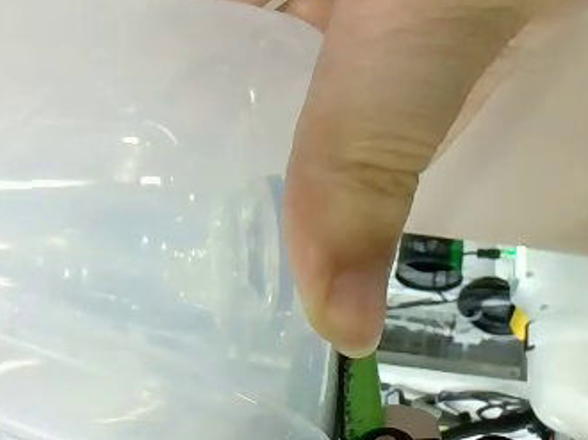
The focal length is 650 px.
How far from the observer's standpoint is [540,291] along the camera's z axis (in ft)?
2.18

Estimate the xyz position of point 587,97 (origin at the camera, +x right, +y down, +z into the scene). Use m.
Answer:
(0.183, -0.078, 0.374)

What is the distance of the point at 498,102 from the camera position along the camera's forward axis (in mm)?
396

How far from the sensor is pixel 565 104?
0.39 meters

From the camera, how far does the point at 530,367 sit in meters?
0.65

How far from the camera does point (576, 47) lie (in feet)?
1.12

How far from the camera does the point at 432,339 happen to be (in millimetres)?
1116

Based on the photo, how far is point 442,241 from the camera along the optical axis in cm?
72.4

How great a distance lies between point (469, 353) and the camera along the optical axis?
1.11 metres

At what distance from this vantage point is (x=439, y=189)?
1.631 ft
